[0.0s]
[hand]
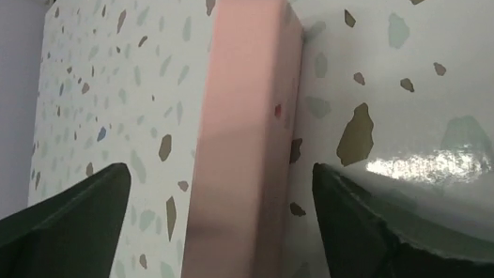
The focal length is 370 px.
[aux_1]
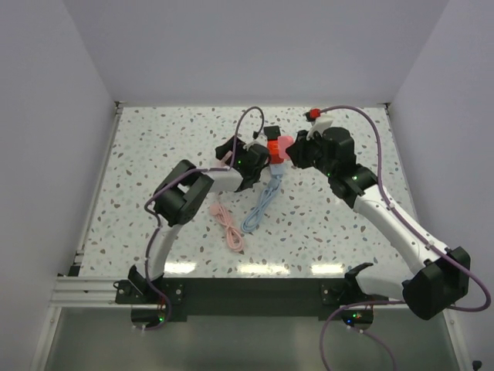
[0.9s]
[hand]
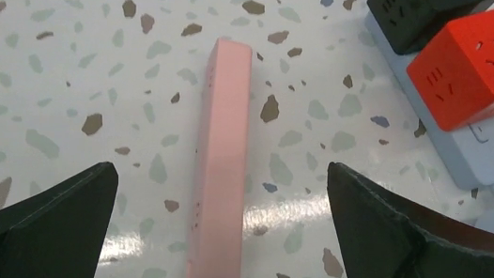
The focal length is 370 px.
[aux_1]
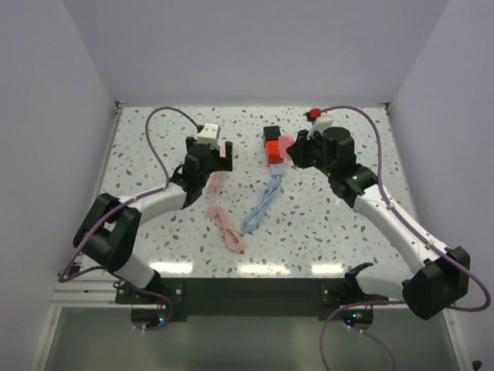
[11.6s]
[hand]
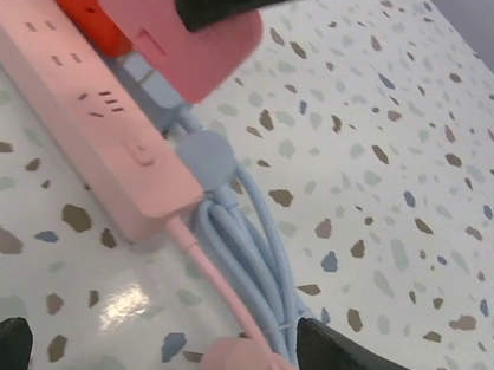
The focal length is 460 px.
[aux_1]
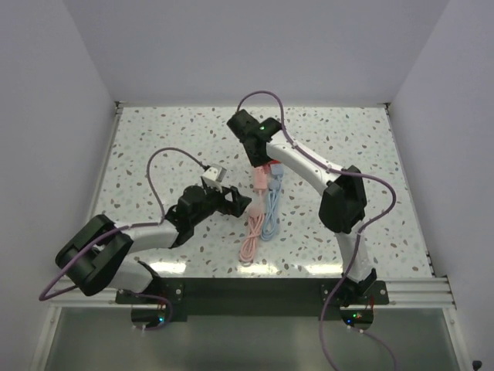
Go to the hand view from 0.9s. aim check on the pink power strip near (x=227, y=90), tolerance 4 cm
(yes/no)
No
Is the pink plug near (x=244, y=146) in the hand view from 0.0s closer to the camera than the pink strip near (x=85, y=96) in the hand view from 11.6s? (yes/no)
Yes
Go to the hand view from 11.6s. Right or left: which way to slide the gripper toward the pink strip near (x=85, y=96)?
left
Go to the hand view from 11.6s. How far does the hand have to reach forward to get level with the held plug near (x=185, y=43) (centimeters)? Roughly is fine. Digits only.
11
